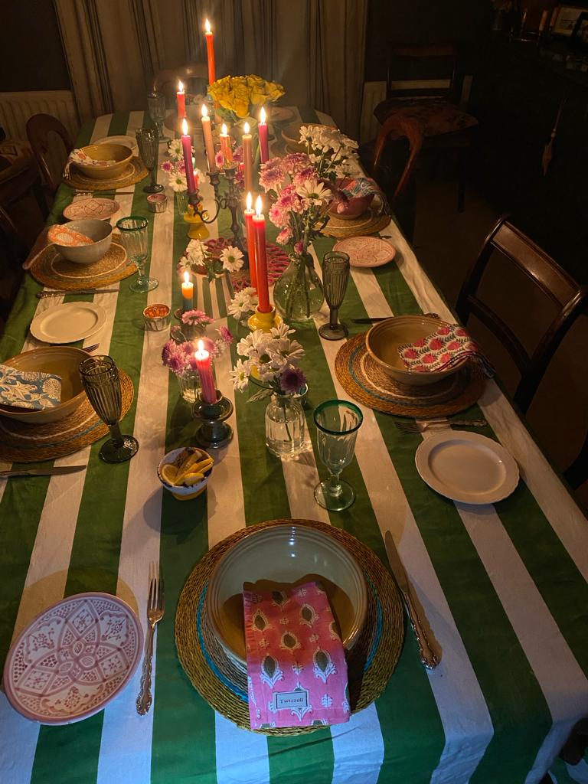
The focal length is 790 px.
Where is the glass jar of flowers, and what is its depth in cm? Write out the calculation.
Position in the image: (275, 386)
Opposite edges: (259, 329), (291, 458)
Apparent size = √((291 - 259)² + (458 - 329)²) = 133 px
Physical size ≈ 21.2 cm
Depth = focal length · physical size / apparent size = 790 · 21.2 / 133 = 125.9 cm
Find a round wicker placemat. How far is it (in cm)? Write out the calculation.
Position in the image: (233, 681)
Opposite edges: (177, 648), (403, 622)
Apparent size = √((403 - 177)² + (648 - 622)²) = 227 px
Physical size ≈ 31.5 cm
Depth = focal length · physical size / apparent size = 790 · 31.5 / 227 = 109.6 cm
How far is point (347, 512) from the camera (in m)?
1.29
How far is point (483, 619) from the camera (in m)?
1.14
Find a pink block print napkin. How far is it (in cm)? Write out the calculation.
Position in the image: (295, 659)
Opposite edges: (282, 590), (305, 725)
Apparent size = √((305 - 282)² + (725 - 590)²) = 137 px
Physical size ≈ 17.7 cm
Depth = focal length · physical size / apparent size = 790 · 17.7 / 137 = 102.1 cm
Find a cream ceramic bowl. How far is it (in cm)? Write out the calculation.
Position in the image: (280, 570)
Opposite edges: (206, 593), (360, 568)
Apparent size = √((360 - 206)² + (593 - 568)²) = 156 px
Physical size ≈ 22.4 cm
Depth = focal length · physical size / apparent size = 790 · 22.4 / 156 = 113.4 cm
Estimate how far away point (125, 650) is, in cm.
110.1
